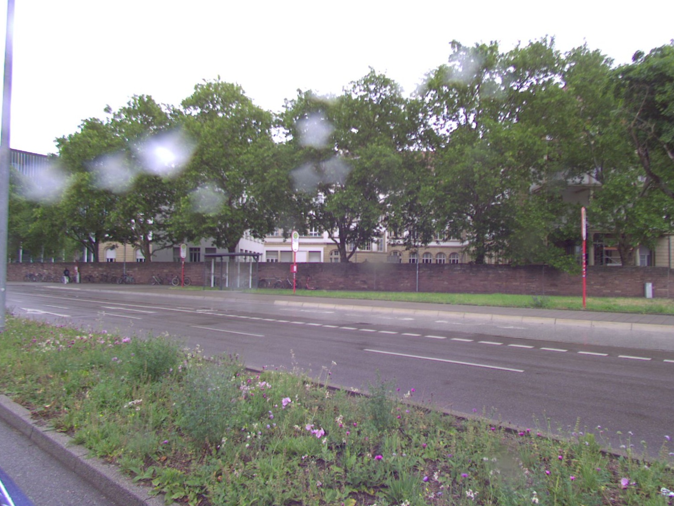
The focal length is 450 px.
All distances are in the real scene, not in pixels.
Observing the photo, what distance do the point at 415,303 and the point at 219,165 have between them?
74.2 ft

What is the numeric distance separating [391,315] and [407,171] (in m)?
18.3

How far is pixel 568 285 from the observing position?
111 ft

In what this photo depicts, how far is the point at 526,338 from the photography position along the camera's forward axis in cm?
1088

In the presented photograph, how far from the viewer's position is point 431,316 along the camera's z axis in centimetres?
1616

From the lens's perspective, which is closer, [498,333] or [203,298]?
[498,333]

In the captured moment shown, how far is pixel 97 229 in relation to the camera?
45678 millimetres

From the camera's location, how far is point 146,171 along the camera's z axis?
38.6 meters

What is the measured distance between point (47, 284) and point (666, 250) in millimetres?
67051

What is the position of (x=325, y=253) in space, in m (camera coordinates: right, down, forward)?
(-1.80, 0.06, 70.01)

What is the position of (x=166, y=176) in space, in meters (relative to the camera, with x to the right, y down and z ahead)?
(-15.57, -6.83, 41.49)

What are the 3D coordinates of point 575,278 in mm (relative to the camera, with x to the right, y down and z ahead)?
(18312, 1927, 33687)

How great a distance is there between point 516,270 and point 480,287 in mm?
3066

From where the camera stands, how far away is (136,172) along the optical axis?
120 feet

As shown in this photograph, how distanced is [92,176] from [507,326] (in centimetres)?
3550

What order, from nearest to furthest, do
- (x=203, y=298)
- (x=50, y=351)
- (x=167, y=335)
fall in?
(x=50, y=351) < (x=167, y=335) < (x=203, y=298)

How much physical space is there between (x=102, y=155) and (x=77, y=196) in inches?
177

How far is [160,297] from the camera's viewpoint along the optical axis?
1145 inches

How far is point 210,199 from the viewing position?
33534 mm

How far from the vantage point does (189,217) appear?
33612 millimetres

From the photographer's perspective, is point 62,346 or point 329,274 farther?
point 329,274

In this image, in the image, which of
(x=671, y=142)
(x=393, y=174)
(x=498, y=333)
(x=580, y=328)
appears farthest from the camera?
(x=393, y=174)

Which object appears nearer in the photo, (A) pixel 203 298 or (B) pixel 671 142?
(B) pixel 671 142
